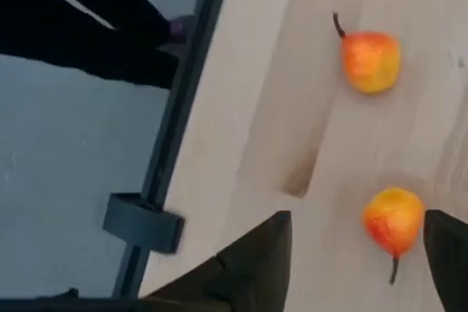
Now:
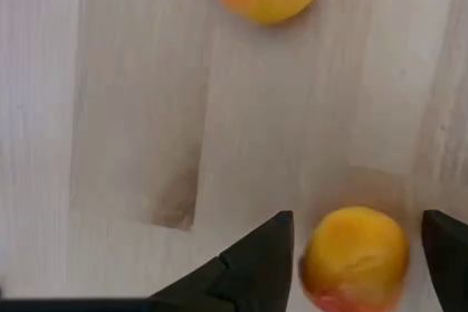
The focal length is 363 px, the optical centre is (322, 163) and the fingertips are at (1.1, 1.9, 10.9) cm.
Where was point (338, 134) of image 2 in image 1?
[395, 154]
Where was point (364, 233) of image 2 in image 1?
[404, 198]
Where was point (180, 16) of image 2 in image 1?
[320, 84]
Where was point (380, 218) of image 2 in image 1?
[411, 194]
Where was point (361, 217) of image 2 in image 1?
[403, 192]
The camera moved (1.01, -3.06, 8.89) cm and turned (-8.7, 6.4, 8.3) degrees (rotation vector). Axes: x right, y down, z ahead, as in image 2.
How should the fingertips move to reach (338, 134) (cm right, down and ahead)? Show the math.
Same point in image 1: (395, 154)
Lens distortion: small
With the camera's turn undone = (395, 154) rotated by (8.7, -6.4, -8.3) degrees = (348, 91)
Shift in y = 91 - 134 = -43 px
Pixels from centre = 91 - 163 = -72 px
Depth = (focal length * move down - pixels from centre * move ahead) / shift = (363 * (-3.06) - (-72) * 8.89) / (-43) = (-1110.78 - (-640.08)) / (-43) = -470.7 / (-43) = 10.9 cm
Right of the camera = (x - centre x) * depth / focal length = (338 - 322) * 10.9 / 363 = 0.5 cm
Down from the camera = (y - centre y) * depth / focal length = (134 - 163) * 10.9 / 363 = -0.9 cm
Offset = (right, down, depth) - fingertips = (0.5, -0.9, 10.9) - (1.1, 1.9, 10.9) = (-0.6, -2.8, 0.0) cm
Between the fingers? no
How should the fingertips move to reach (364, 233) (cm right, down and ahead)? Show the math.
Same point in image 1: (404, 198)
Lens distortion: small
With the camera's turn undone = (404, 198) rotated by (8.7, -6.4, -8.3) degrees = (362, 134)
Shift in y = 134 - 233 = -99 px
Pixels from centre = 134 - 163 = -29 px
Depth = (focal length * move down - pixels from centre * move ahead) / shift = (363 * (-3.06) - (-29) * 8.89) / (-99) = (-1110.78 - (-257.81)) / (-99) = -852.97 / (-99) = 8.6 cm
Right of the camera = (x - centre x) * depth / focal length = (364 - 322) * 8.6 / 363 = 1.0 cm
Down from the camera = (y - centre y) * depth / focal length = (233 - 163) * 8.6 / 363 = 1.7 cm
Offset = (right, down, depth) - fingertips = (1.0, 1.7, 8.6) - (1.1, 1.9, 10.9) = (-0.1, -0.2, -2.3) cm
Between the fingers? maybe
